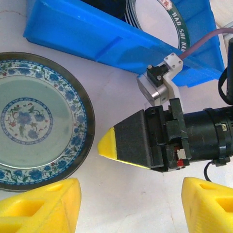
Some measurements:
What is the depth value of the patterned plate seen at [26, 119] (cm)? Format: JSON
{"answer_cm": 21.8}
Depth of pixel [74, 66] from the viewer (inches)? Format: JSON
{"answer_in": 10.9}
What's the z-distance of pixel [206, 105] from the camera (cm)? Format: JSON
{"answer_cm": 49.7}
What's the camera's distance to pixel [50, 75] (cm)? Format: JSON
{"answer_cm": 24.2}
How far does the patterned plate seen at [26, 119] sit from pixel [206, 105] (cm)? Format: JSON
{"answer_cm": 44.3}
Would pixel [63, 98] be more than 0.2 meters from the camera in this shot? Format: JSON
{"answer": true}
